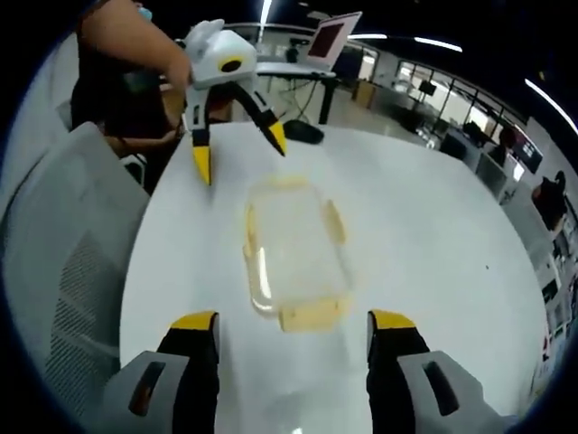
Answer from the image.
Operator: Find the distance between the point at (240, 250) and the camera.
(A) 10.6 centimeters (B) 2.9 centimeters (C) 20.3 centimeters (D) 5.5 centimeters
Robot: C
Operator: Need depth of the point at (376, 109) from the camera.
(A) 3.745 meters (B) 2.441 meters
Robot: A
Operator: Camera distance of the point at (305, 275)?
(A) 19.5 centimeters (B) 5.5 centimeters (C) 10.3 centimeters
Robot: A
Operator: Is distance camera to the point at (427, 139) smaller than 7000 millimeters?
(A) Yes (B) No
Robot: A
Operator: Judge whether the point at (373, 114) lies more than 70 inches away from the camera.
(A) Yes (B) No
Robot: A
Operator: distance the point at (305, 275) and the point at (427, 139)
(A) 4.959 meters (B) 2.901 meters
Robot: A
